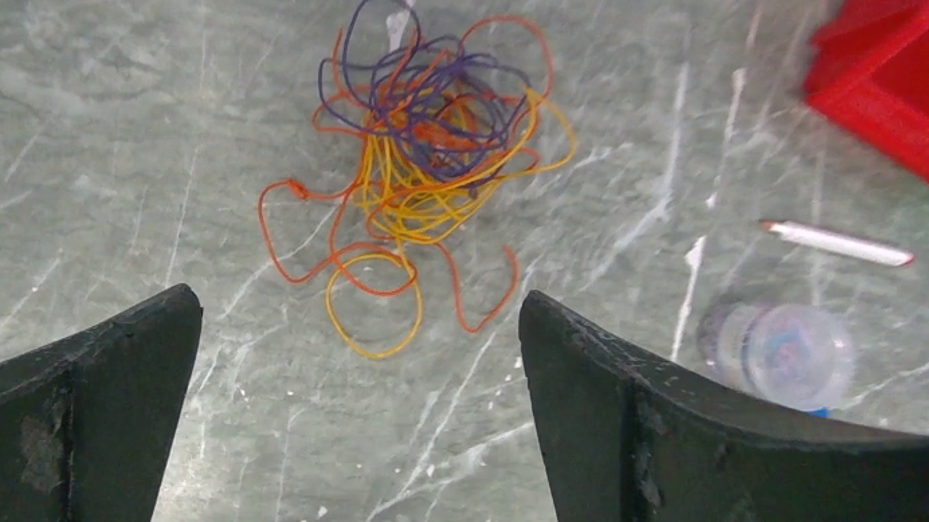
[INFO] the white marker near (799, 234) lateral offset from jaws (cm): right: 27.6
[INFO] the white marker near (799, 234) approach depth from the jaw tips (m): 0.154
